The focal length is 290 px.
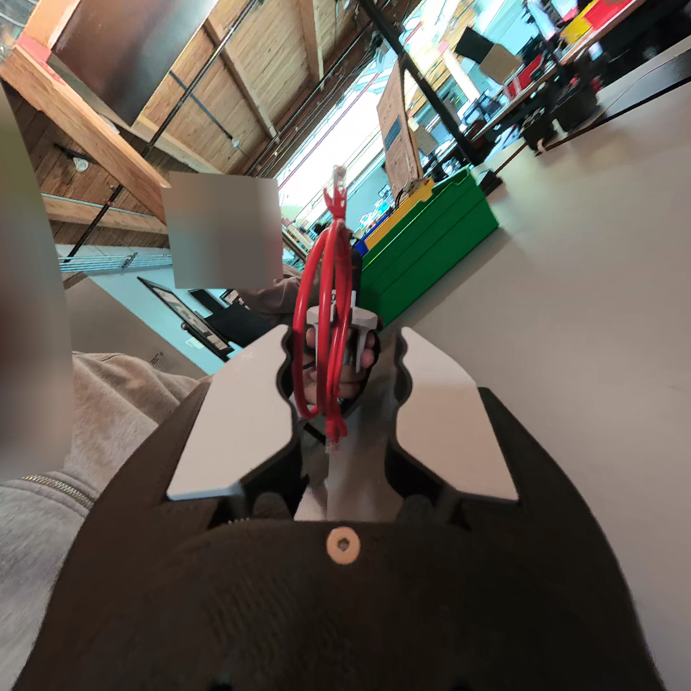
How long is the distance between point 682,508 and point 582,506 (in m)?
0.09

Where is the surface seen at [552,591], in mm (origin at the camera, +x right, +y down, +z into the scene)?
(35, 41, 49)

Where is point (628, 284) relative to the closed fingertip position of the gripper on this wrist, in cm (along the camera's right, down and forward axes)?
(18.8, -3.4, 4.7)

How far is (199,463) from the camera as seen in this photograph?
0.07 m

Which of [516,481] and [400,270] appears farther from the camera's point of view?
[400,270]

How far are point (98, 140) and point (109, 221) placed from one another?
2487mm

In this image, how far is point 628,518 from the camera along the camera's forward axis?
11.3 cm

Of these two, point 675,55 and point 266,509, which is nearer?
point 266,509

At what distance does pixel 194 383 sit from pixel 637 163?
0.61 metres

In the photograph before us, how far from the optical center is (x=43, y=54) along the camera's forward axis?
1.70 m

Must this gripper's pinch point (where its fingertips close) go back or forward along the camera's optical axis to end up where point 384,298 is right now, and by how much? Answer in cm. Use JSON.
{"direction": "forward", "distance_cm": 34.5}

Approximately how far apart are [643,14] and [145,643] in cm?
240.9

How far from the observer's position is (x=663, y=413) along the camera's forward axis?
0.13 m

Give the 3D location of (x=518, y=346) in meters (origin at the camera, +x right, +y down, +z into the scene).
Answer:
(0.137, 0.000, 0.228)

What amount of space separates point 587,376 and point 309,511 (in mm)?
273

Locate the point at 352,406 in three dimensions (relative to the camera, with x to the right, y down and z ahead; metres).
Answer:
(0.009, 0.079, 0.373)

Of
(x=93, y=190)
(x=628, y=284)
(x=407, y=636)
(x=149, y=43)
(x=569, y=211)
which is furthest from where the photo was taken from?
(x=93, y=190)

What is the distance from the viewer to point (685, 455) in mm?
114

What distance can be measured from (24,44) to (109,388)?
8.594 ft

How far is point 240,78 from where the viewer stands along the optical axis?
3.57m

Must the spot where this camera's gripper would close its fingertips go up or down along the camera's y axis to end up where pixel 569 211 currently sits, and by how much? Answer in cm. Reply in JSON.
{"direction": "up", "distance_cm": 14.2}

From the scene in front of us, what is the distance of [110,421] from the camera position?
312 mm

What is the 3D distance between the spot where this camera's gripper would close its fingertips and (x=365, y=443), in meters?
0.18

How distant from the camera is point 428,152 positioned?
11.297 ft

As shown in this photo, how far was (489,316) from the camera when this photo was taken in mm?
291

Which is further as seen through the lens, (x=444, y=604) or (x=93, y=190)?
(x=93, y=190)

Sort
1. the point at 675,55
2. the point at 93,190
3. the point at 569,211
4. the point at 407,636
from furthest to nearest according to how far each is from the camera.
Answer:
the point at 93,190, the point at 675,55, the point at 569,211, the point at 407,636
